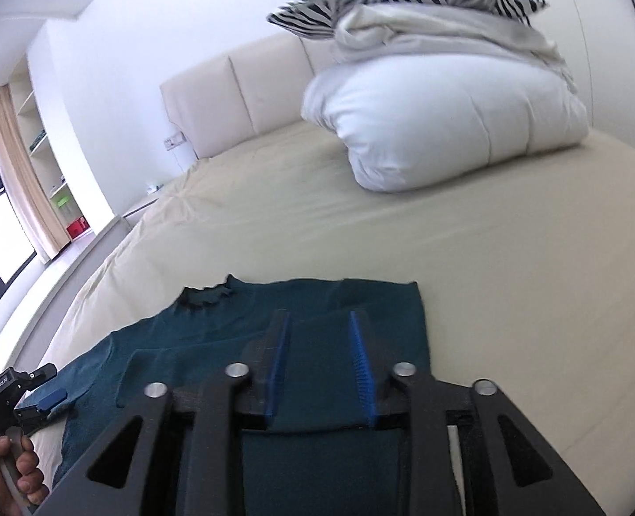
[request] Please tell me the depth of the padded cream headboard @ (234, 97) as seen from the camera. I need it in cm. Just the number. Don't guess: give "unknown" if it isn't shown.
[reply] 129.0
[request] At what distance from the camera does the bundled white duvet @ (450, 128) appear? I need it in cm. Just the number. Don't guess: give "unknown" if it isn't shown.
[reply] 32.1
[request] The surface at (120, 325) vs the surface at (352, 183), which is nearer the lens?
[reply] surface at (120, 325)
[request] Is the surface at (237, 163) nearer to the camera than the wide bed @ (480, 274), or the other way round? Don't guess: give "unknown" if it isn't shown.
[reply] wide bed @ (480, 274)
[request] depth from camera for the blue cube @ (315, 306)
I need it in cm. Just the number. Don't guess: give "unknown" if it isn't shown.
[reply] unknown
